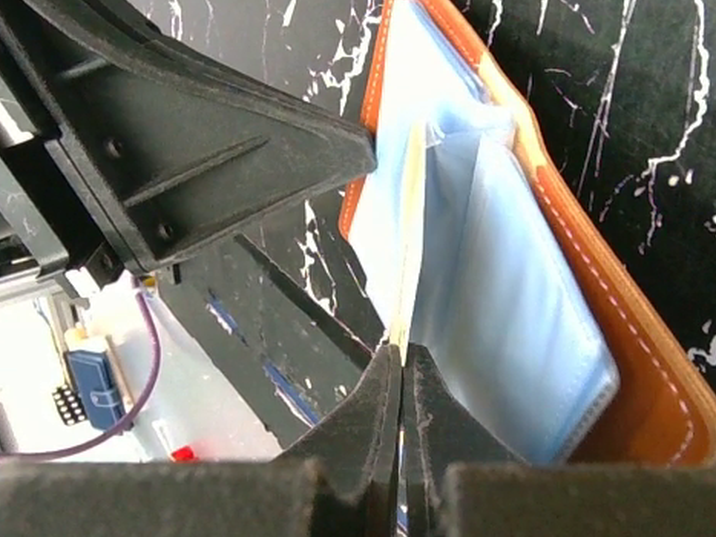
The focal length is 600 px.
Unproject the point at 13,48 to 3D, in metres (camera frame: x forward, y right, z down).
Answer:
(0.164, -0.089, -0.057)

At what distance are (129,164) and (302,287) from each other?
0.120 metres

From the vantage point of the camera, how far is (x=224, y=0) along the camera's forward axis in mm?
271

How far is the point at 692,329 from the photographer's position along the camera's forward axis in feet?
0.444

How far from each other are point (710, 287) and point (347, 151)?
0.114m

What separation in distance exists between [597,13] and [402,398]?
0.317 feet

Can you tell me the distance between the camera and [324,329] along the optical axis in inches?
11.76

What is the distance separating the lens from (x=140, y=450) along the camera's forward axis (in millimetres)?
861

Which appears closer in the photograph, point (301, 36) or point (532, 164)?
point (532, 164)

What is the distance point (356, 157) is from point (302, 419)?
19.2cm

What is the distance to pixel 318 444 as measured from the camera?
85 millimetres

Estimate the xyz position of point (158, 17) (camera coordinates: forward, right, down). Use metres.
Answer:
(0.334, -0.107, -0.135)

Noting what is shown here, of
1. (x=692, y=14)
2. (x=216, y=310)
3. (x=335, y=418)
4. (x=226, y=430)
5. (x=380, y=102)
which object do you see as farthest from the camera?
(x=226, y=430)

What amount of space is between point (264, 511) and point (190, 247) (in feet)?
0.578

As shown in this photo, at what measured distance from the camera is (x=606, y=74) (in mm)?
135

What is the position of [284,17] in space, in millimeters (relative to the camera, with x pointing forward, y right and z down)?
(236, -28, -97)

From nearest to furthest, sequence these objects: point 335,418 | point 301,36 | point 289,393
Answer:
point 335,418
point 301,36
point 289,393

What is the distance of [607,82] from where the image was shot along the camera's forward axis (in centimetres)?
13.5

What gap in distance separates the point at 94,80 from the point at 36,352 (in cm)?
98.1

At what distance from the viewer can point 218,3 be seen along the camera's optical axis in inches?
10.83

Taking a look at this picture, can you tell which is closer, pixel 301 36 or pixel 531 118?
pixel 531 118

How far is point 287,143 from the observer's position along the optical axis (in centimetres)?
19.4

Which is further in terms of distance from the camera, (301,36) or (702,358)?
(301,36)
